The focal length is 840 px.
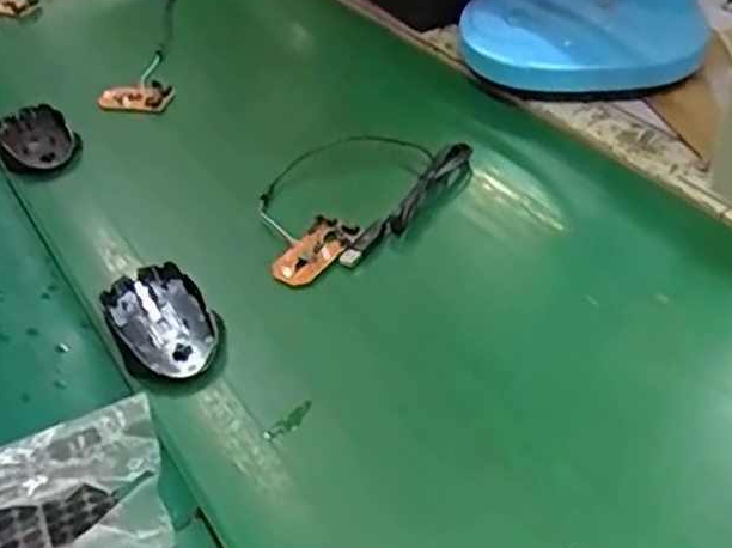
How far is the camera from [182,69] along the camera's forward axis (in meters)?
0.924

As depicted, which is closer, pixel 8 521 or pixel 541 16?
pixel 8 521

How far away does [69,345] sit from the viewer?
0.558 metres

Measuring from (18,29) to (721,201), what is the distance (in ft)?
2.632

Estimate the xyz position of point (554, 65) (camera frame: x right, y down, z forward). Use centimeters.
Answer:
(16.2, -17.9, 73.0)

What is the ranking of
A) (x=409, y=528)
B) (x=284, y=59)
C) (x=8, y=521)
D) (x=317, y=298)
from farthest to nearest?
(x=284, y=59), (x=317, y=298), (x=409, y=528), (x=8, y=521)

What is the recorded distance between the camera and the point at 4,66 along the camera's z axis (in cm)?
92.6

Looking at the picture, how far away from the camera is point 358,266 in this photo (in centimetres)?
59.8

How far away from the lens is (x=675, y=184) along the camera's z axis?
24.50 inches

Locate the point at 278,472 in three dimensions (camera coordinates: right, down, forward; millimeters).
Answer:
(-49, 111, 473)

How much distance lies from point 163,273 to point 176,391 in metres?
0.106

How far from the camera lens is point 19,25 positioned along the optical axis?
1.002 metres

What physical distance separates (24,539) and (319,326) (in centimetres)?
21.7

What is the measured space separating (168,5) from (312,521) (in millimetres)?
725

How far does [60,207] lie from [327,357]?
31.4 centimetres

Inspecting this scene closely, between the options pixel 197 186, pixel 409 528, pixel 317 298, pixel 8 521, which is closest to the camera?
pixel 8 521

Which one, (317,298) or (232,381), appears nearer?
(232,381)

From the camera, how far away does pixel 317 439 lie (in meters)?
0.497

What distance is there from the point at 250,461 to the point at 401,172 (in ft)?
1.028

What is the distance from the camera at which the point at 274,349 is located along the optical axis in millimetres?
547

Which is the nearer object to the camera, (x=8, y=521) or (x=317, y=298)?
(x=8, y=521)

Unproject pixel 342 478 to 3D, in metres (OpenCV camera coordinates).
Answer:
(-0.014, 0.120, 0.494)

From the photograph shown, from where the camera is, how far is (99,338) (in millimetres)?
564
